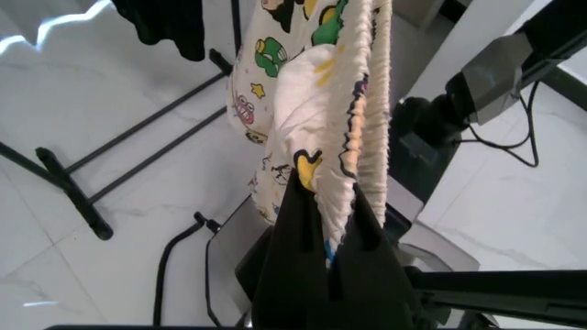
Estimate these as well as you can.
Distance of the point at column 457, row 108 from the lens?
20.3 inches
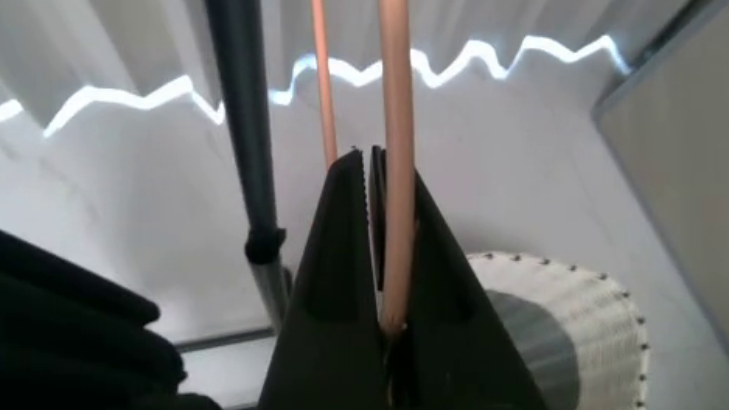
Distance of the point at column 669, row 300 from the lens?
46.4 inches
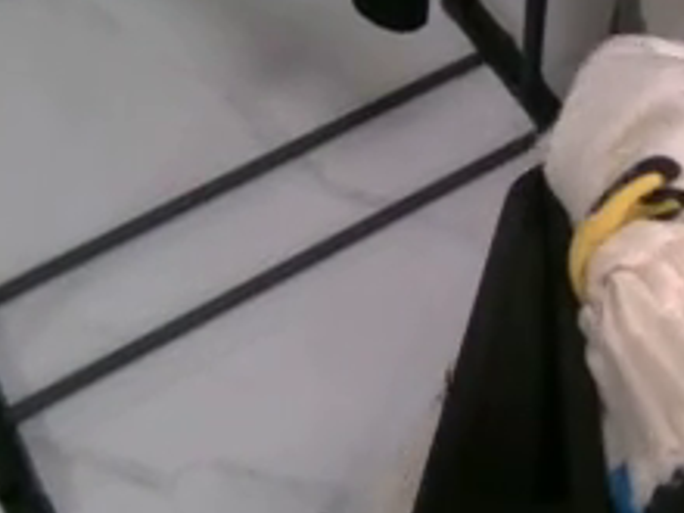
Distance of the point at column 573, row 1 from the lens?
52.2 inches
